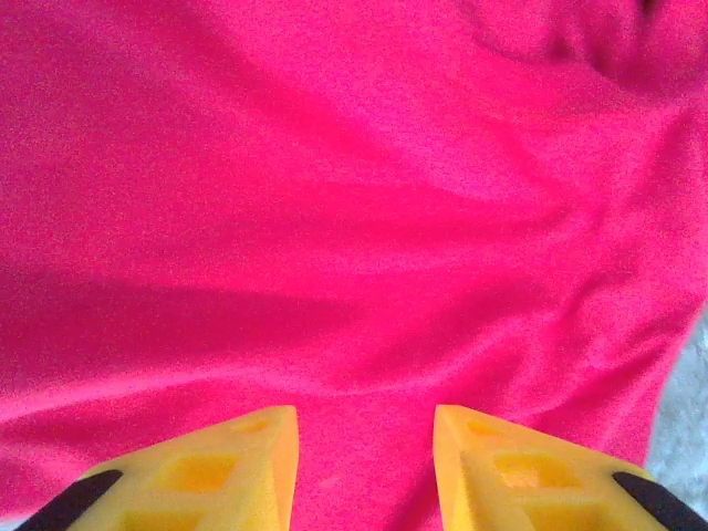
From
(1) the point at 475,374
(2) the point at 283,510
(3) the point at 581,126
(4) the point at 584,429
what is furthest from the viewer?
(4) the point at 584,429

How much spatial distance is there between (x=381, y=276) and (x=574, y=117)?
0.390 feet

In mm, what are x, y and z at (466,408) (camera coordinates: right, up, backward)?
(21, -28, -86)

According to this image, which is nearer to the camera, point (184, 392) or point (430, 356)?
point (184, 392)

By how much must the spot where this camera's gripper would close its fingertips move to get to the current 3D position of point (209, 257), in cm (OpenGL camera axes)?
(-5.5, 3.8, -6.2)

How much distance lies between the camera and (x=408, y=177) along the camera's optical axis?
178 millimetres

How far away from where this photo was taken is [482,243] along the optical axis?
205 millimetres

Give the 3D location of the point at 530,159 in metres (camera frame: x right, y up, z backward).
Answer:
(0.080, 0.049, -0.201)

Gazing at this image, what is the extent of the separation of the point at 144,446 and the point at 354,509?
0.356ft

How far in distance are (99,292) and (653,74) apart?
0.872ft

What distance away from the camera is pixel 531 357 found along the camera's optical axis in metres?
0.236

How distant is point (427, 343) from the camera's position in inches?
8.07

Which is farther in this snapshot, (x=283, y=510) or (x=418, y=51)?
(x=418, y=51)

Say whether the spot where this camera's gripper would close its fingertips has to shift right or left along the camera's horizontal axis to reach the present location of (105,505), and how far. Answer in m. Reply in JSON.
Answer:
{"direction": "left", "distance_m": 0.034}

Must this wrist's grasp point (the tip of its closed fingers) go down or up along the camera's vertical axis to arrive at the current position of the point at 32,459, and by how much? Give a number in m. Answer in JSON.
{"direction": "down", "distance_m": 0.032}

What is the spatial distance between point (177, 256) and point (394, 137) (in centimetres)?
9.2

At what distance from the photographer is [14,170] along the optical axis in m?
0.124

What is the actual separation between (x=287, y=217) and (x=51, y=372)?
0.094 metres

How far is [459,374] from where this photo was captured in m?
0.221

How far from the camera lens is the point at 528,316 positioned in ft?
0.728

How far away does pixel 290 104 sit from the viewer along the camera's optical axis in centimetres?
15.0

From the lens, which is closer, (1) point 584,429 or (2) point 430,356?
(2) point 430,356

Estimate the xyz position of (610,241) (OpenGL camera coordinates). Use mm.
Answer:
(139, 14, -239)

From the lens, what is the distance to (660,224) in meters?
0.247

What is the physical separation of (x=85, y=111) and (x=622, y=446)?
1.140 ft

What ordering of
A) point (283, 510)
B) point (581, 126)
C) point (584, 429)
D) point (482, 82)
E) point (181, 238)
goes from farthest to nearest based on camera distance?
1. point (584, 429)
2. point (581, 126)
3. point (482, 82)
4. point (181, 238)
5. point (283, 510)

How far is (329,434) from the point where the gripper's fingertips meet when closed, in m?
0.115
